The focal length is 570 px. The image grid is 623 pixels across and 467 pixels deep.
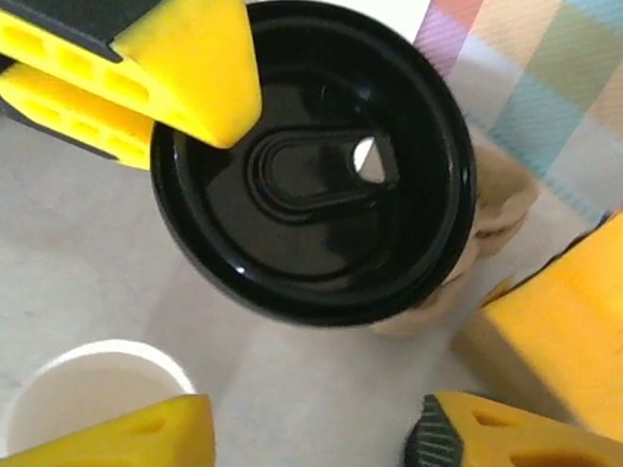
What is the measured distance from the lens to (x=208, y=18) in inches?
4.77

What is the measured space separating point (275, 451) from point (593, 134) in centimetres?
47.2

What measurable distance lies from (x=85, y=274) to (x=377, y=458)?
257mm

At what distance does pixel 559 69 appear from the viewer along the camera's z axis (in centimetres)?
61.4

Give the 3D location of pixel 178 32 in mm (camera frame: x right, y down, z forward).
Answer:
(-28, -42, 117)

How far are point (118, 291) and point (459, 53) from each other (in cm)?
50.7

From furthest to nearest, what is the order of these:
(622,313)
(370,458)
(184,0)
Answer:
(622,313), (370,458), (184,0)

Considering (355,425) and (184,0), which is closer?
(184,0)

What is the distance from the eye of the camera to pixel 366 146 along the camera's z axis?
6.63 inches

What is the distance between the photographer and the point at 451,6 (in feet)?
2.273

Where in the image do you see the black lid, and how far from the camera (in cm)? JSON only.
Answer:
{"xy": [318, 157], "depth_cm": 16.3}

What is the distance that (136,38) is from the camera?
0.369 ft

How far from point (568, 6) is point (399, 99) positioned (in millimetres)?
521

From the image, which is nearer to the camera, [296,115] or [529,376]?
[296,115]

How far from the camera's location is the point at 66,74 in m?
0.127

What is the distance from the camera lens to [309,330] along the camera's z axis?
45.2cm

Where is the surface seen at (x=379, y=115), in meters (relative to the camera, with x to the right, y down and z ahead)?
(0.020, -0.036, 0.171)

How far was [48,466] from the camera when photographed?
7.0 cm
